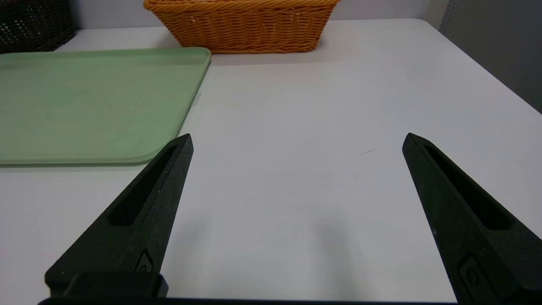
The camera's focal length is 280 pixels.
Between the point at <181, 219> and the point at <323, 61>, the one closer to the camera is the point at <181, 219>.
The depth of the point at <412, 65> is 404 millimetres.
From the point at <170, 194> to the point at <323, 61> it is 387 millimetres.
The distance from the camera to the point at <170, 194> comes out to 91 millimetres.
